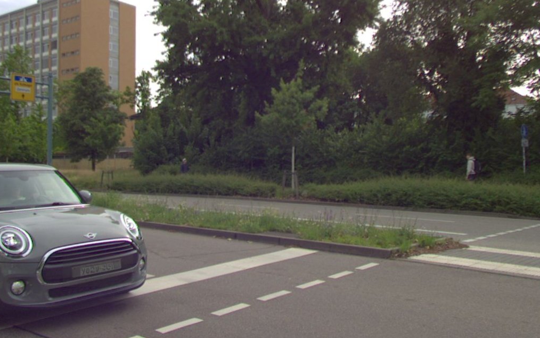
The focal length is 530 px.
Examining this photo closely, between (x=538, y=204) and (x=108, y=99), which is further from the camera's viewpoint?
(x=108, y=99)

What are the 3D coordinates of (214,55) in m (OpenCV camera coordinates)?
(-3.51, -6.99, 33.13)

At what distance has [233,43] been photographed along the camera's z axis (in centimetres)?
3202

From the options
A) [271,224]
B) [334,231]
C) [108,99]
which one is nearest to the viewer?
[334,231]

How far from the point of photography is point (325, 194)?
2146 centimetres

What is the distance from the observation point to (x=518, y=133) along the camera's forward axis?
24046 millimetres

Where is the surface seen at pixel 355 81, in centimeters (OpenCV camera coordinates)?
(799, -808, 5051)

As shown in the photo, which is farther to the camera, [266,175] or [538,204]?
[266,175]

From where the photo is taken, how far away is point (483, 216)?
657 inches

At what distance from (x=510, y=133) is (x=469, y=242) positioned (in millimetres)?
17232

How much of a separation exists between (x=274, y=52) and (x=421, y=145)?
983cm

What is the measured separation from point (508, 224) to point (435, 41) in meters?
14.3

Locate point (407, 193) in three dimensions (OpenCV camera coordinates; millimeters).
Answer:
(4798, 820, 19055)

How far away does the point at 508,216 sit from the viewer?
16.9 metres

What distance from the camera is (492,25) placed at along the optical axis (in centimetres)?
2530

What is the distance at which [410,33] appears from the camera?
27.6 meters

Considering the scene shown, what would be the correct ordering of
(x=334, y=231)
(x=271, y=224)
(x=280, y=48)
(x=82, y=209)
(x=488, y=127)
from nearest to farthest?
(x=82, y=209), (x=334, y=231), (x=271, y=224), (x=488, y=127), (x=280, y=48)

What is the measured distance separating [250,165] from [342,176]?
289 inches

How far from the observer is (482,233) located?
1140cm

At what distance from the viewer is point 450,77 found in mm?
25209

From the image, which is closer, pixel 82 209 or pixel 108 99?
pixel 82 209

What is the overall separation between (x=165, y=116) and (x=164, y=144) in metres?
3.40

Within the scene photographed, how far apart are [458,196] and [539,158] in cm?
843
